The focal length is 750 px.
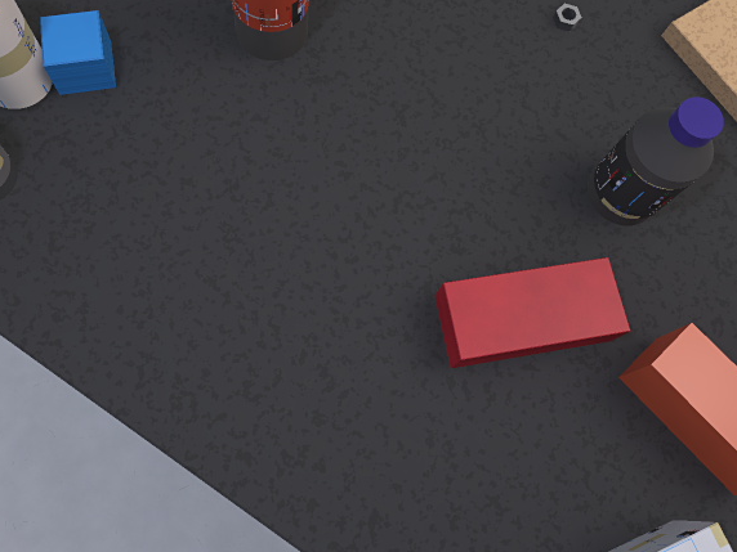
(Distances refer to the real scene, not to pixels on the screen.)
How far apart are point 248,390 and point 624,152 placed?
31.3cm

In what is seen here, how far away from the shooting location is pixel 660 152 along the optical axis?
49.9 cm

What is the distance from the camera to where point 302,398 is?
1.729 ft

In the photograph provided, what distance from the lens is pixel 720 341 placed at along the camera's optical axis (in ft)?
1.863

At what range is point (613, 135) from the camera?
2.004 ft

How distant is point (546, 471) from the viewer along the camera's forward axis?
529 mm

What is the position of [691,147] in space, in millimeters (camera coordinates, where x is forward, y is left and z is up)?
(488, -210, 84)

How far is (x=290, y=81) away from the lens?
59.8 cm

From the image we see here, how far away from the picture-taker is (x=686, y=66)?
63.7 centimetres

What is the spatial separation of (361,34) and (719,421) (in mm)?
397

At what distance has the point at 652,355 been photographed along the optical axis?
0.522 m

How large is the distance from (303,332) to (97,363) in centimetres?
14.5

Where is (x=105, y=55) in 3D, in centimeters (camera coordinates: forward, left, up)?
(55.0, 19.8, 16.5)

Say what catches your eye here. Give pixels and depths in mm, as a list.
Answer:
- block (530, 312): 523 mm
- nut (564, 22): 627 mm
